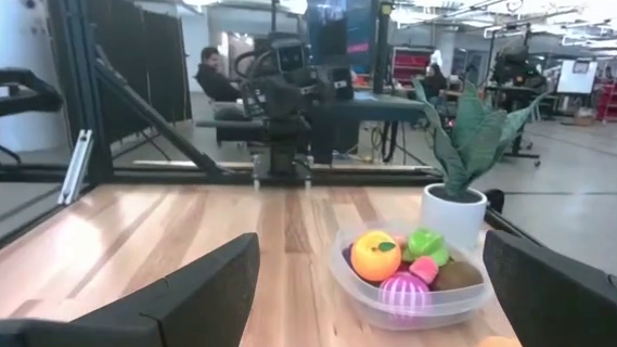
The breadth of the orange toy fruit seen at (375, 252) is about 0.051 m.
The range from the camera to the orange toy fruit seen at (375, 252) is 0.355 m.
